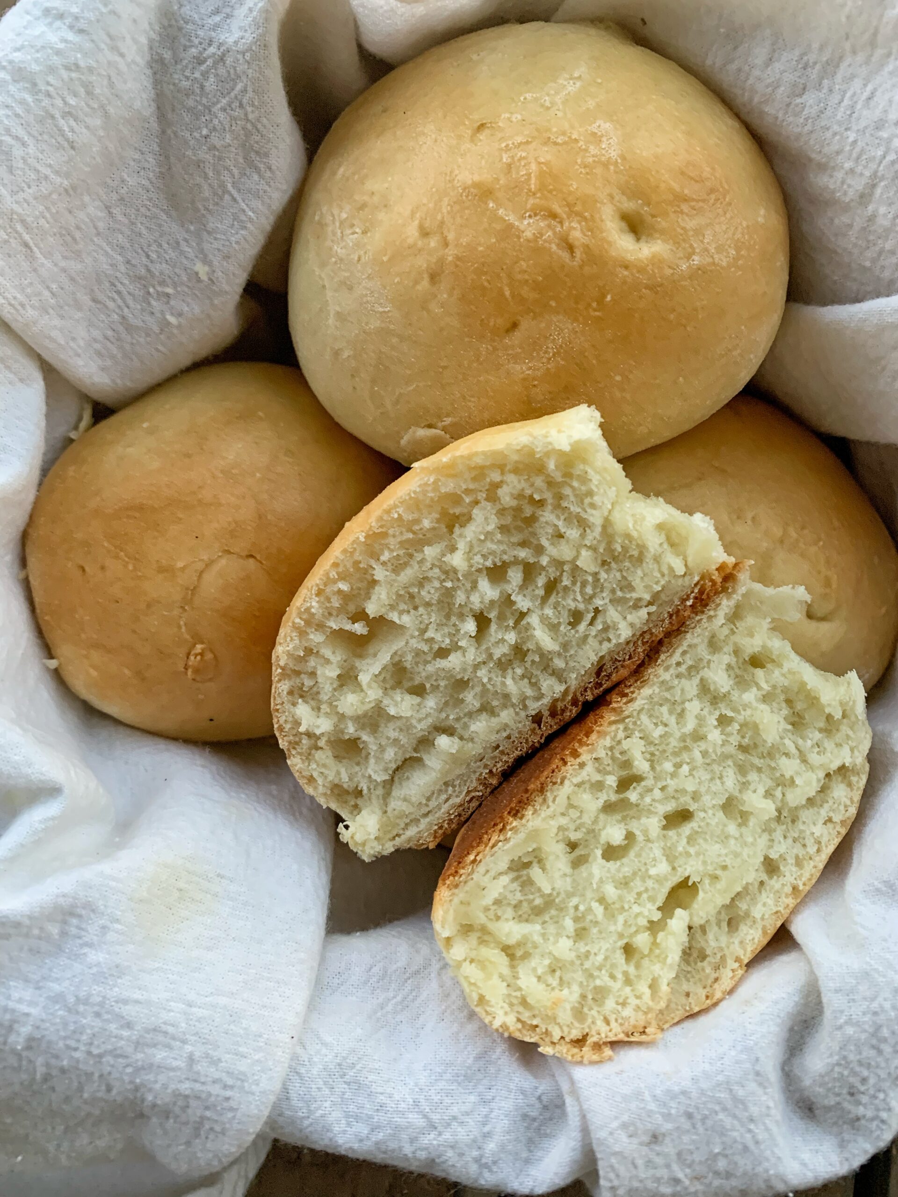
[request] How much jaw opening does the golden brown dinner roll at (534, 244) require? A rough figure will do. Reply in plain English.
[reply] About 88 mm, judging by the image.
